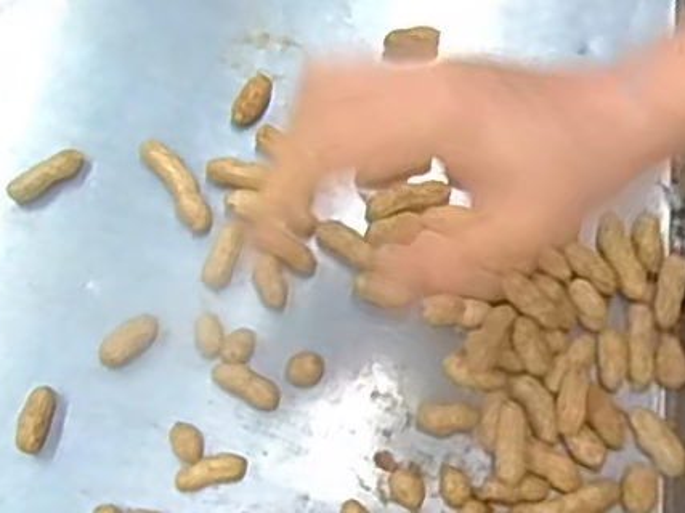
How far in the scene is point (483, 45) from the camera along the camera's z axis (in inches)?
19.52

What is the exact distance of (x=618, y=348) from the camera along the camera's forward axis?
436mm

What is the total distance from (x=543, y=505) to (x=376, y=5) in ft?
0.881

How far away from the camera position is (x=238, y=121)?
0.478 m

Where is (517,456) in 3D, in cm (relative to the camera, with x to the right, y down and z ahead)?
(7.6, 8.7, 41.5)

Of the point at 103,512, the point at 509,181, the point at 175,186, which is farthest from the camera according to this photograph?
the point at 175,186

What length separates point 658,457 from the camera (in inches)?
16.57

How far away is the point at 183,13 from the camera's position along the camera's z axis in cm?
50.6

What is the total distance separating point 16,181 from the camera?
46.0 centimetres

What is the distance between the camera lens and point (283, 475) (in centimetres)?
42.7

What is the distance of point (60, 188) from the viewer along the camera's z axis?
47.2 centimetres

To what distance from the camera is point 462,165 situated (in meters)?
0.298

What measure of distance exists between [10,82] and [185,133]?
0.096m

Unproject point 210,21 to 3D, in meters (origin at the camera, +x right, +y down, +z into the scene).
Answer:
(-0.070, -0.126, 0.505)

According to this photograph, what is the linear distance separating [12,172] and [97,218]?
5.0cm

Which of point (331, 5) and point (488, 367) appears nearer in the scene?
point (488, 367)

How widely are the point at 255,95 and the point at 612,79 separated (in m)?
0.217

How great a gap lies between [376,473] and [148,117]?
21.1 centimetres

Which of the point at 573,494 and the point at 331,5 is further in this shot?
the point at 331,5

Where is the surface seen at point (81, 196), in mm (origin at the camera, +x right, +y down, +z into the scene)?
(-131, -30, 471)

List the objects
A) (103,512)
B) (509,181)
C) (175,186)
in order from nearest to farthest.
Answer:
(509,181)
(103,512)
(175,186)

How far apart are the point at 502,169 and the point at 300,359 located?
17.1 cm

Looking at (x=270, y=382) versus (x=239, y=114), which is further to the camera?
(x=239, y=114)
